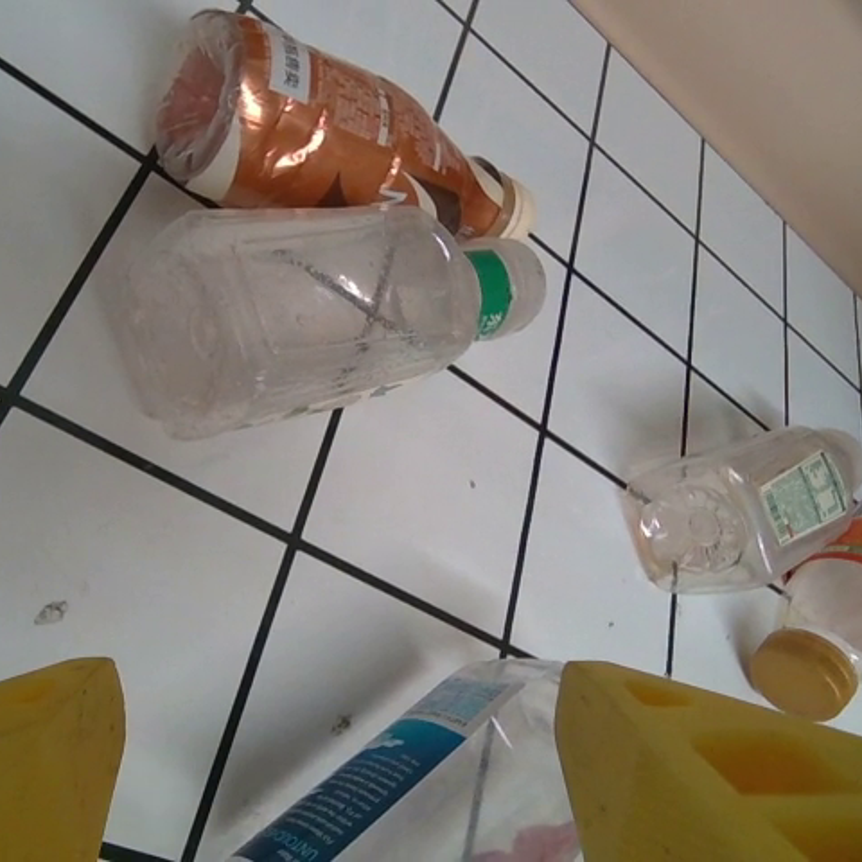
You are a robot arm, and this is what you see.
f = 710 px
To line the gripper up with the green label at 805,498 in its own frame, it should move 20.9 centimetres right and 9.2 centimetres down.
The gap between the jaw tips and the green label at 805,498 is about 30.4 centimetres.
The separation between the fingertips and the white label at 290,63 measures 18.2 centimetres.
